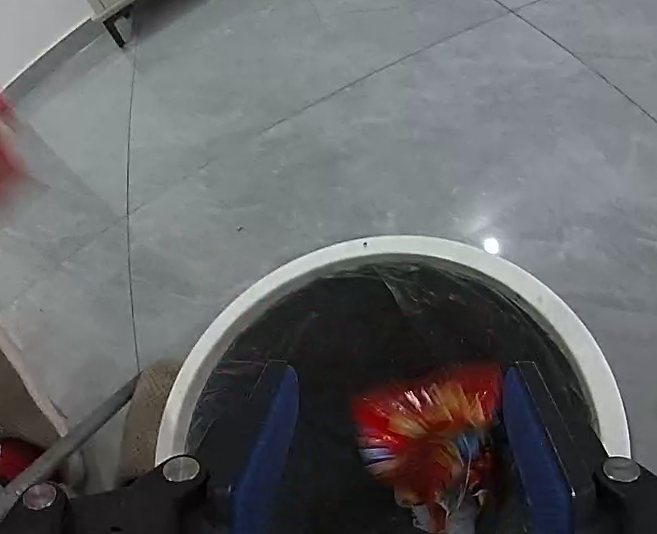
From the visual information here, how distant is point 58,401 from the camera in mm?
694

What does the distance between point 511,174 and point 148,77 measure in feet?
3.21

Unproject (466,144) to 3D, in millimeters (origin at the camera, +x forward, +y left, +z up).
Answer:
(637, -183, 166)

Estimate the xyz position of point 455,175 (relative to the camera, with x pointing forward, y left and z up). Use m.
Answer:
(0.617, -0.162, 0.118)

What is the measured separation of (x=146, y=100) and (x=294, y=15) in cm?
40.1

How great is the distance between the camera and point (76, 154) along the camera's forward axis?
1101 millimetres

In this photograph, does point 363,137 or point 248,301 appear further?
point 363,137

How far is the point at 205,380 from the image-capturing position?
28.5cm

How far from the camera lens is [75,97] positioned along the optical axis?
1335 mm

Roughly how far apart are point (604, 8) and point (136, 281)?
923 mm

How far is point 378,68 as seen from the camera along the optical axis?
80.0cm

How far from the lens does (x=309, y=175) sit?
0.72 m

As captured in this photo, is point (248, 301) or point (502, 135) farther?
point (502, 135)

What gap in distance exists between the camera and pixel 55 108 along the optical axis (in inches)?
53.78

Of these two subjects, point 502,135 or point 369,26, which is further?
point 369,26

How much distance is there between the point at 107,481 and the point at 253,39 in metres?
0.93

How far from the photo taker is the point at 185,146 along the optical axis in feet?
2.95
